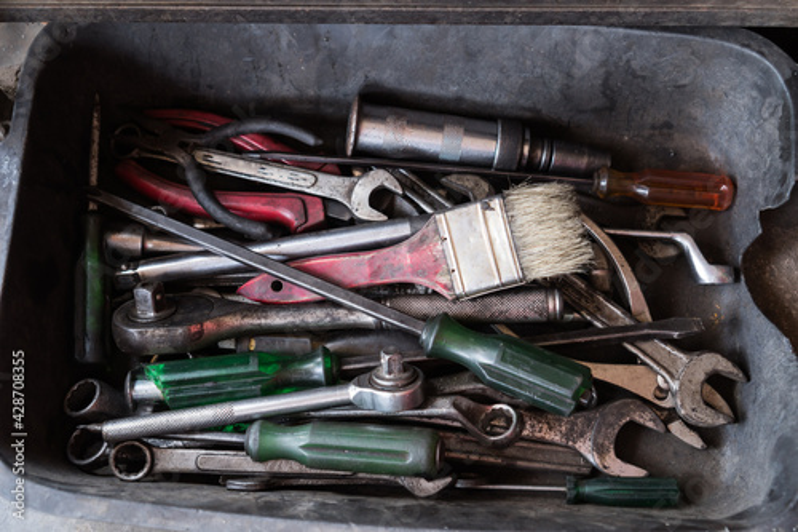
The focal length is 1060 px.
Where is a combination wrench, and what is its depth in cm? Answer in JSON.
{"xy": [246, 467], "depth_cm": 58.9}
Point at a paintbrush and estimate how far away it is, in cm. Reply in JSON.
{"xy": [458, 251], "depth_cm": 60.9}
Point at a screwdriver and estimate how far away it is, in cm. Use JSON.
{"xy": [434, 333], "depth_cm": 57.7}
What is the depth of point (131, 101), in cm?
67.7
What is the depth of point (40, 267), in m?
0.613
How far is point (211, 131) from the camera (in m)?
0.662
